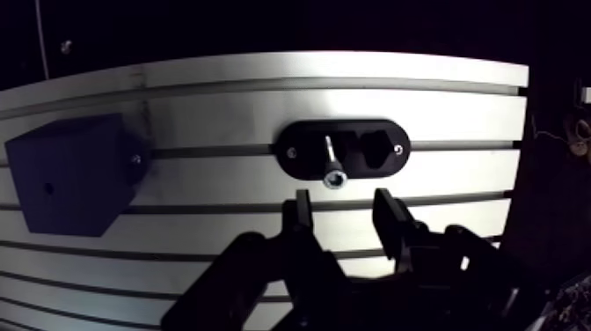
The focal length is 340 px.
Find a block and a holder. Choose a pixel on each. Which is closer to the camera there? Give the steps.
Block: at (74, 176), depth ≈ 19.4 cm
Holder: at (352, 132), depth ≈ 24.6 cm
Comparison: 19.4 < 24.6
Closer to the camera: block
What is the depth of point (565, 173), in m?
1.264
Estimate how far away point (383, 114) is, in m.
0.251
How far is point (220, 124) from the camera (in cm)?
25.4
